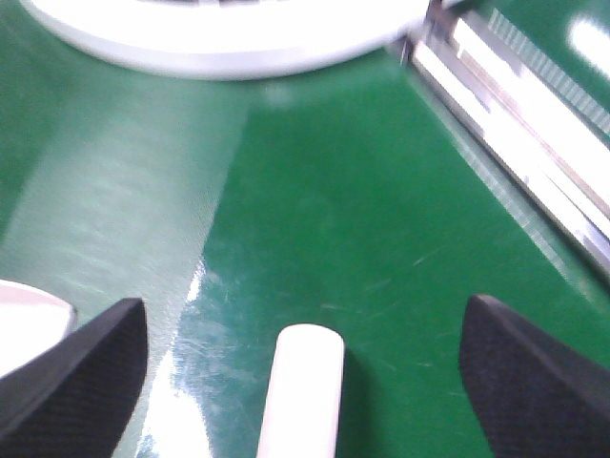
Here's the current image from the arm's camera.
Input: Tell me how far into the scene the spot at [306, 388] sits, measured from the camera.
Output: Maybe 0.253 metres.
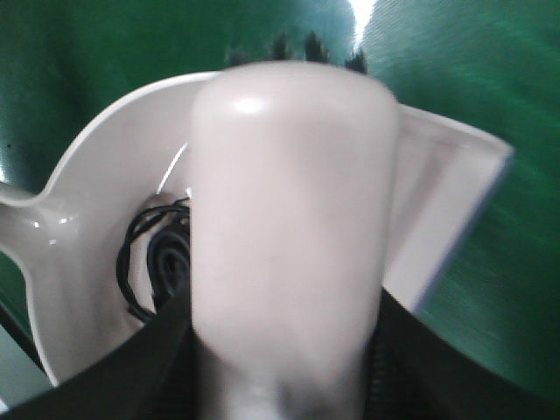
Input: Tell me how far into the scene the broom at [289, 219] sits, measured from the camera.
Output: Maybe 0.081 metres.
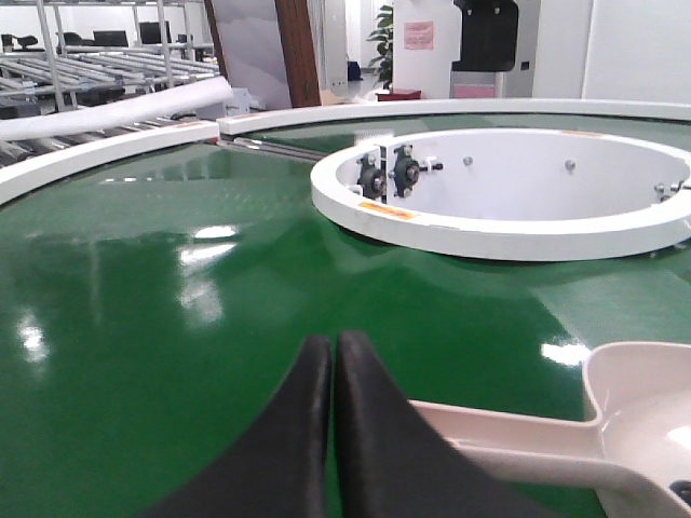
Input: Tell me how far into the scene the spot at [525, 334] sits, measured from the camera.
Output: Maybe 0.454 metres.
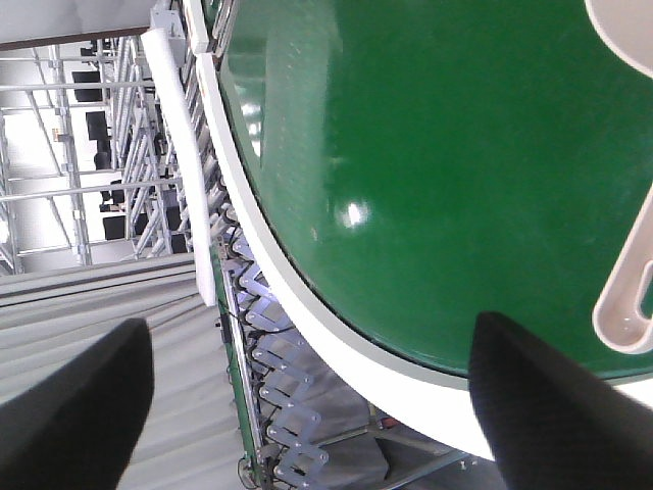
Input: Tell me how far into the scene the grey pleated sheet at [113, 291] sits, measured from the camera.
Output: Maybe 2.086 metres.
